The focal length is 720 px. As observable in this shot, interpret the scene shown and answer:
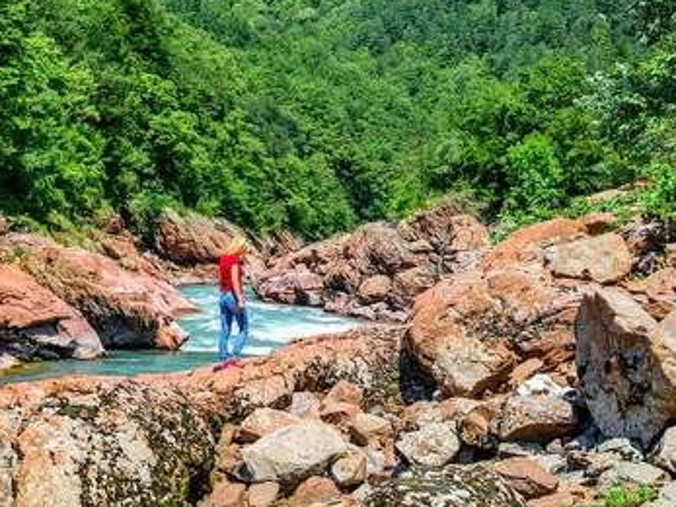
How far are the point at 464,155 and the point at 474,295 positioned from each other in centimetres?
4000

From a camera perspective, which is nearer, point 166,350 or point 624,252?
point 624,252

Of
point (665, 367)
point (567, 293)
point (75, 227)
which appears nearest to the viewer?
point (665, 367)

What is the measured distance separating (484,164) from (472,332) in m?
39.5

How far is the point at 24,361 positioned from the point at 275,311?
20739mm

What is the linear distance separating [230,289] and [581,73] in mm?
43869

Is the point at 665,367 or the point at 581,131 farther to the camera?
the point at 581,131

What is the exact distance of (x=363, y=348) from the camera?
11.2m

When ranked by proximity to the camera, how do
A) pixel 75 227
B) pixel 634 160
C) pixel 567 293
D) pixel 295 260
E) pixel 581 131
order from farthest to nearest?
pixel 295 260 > pixel 581 131 > pixel 75 227 > pixel 634 160 > pixel 567 293

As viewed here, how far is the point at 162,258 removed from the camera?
4815 cm

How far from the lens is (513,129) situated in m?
46.6

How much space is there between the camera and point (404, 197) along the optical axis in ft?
218

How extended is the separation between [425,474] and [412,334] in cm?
417

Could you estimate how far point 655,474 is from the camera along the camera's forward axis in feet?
19.7

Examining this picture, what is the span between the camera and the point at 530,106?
4645 cm

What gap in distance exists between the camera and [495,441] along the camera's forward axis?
749 centimetres

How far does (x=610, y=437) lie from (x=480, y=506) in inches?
77.2

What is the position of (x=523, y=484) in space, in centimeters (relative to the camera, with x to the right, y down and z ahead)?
(152, 190, 617)

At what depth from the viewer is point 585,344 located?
756 cm

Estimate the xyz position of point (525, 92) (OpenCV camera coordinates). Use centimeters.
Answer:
(1248, -1080, 4844)

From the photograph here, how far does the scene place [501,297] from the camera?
980 cm

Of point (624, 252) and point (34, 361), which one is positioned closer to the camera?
point (624, 252)

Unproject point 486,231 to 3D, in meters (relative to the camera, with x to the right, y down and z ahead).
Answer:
(8.49, -1.33, 42.10)
